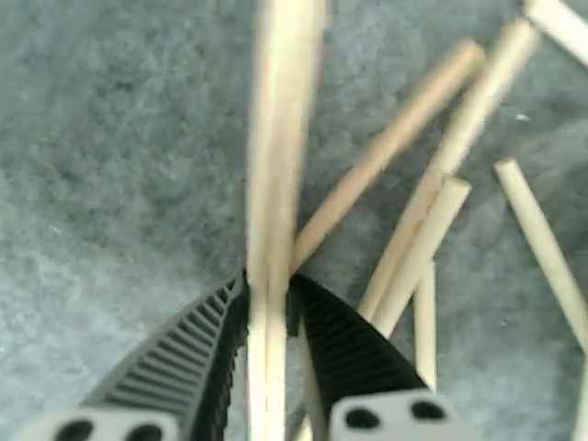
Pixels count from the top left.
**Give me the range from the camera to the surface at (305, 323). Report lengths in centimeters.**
10.3cm.

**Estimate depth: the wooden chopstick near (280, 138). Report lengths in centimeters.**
11.2cm.

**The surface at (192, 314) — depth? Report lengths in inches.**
4.1in.

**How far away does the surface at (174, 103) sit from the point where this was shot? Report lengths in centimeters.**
10.6cm.

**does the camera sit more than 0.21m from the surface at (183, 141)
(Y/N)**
N.

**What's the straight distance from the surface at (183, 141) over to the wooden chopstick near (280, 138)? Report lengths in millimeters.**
26mm.

